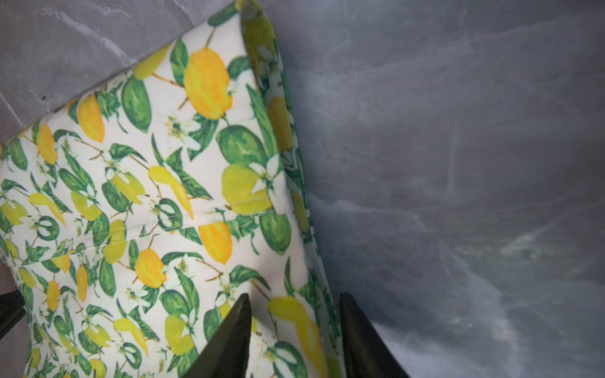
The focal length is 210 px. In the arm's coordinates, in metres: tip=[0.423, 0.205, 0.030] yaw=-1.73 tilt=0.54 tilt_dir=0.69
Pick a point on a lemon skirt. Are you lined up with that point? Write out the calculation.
Lemon skirt: pixel (154, 209)
Going straight down, the gripper lands at: (293, 304)
Offset right in the image ≈ -0.079 m
Offset up in the image ≈ 0.035 m
Image right, in the arm's axes = (cos(yaw), sin(yaw)) = (cos(-1.73), sin(-1.73)) = (-0.159, -0.987)
Image up, in the arm's axes = (-sin(yaw), cos(yaw)) = (0.987, -0.159)
Move = offset right × image right + offset up × image up = -0.079 × (-0.159, -0.987) + 0.035 × (0.987, -0.159) = (0.047, 0.072) m
Goal = tip + move = (0.423, 0.205) + (0.047, 0.072) = (0.470, 0.277) m
Length of the move = √(0.047² + 0.072²) = 0.086 m
Lined up (within 0.02 m)? 0.086 ≥ 0.02, so no
